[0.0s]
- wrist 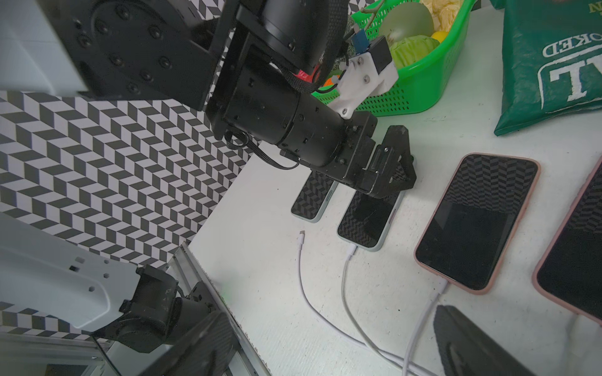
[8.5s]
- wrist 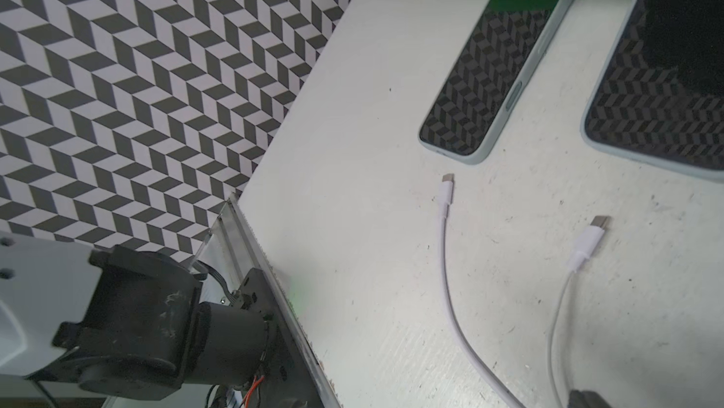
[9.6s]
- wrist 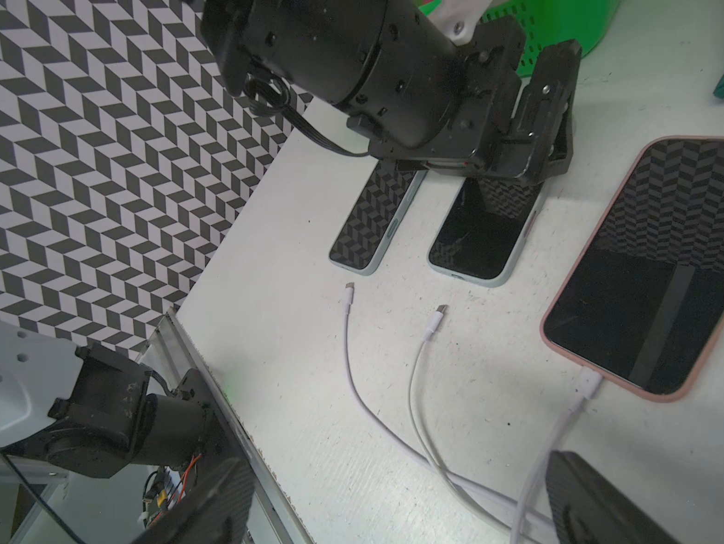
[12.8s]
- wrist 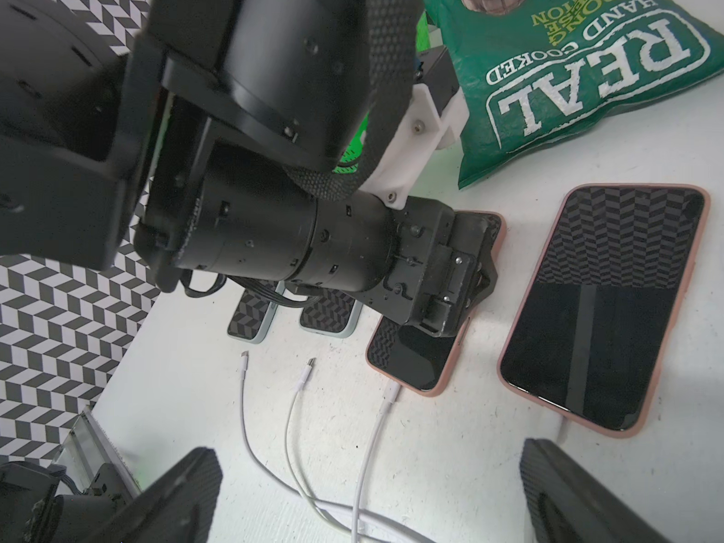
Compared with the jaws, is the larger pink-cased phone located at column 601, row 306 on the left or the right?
right
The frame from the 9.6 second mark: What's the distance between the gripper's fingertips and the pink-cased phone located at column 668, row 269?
0.192 metres
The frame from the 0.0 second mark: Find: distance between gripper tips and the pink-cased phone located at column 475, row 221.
0.215 metres
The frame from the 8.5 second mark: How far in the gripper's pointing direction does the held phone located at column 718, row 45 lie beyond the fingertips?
0.107 metres
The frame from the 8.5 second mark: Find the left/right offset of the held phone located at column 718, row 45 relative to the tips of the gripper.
0.144 metres to the right
